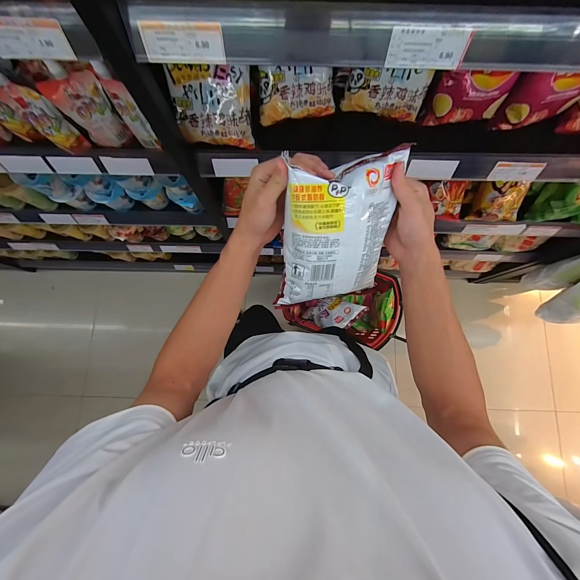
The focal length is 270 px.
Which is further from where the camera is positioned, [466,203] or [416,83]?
[466,203]

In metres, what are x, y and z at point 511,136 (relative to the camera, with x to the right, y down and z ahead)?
(0.558, -0.385, 0.691)

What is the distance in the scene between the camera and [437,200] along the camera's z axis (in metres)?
0.762

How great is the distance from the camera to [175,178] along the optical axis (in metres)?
0.667

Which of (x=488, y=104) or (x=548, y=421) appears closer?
(x=488, y=104)

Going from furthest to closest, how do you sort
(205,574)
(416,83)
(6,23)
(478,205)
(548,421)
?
(548,421) > (478,205) > (416,83) > (6,23) > (205,574)

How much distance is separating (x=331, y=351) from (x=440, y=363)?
167 millimetres

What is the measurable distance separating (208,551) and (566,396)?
1.854 m

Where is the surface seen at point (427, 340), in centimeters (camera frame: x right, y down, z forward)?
(19.5, 7.1, 39.0)

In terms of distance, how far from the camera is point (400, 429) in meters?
0.269

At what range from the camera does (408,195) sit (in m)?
0.338

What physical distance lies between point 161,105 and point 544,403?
189.5 centimetres

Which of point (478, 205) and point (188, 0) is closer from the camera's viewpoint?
point (188, 0)

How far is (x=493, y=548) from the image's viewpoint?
0.170m

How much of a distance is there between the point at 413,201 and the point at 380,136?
387 millimetres

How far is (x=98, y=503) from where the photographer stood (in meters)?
0.177

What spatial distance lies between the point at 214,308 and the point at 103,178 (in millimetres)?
571

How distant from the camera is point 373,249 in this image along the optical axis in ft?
1.196

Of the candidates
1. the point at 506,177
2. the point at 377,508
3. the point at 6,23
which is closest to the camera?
the point at 377,508

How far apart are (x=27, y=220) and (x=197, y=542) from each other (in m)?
1.095

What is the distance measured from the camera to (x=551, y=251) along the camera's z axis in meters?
0.977

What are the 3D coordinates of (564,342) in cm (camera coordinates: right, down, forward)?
(137.5, 26.3, 137.6)

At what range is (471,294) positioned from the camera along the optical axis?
1417mm
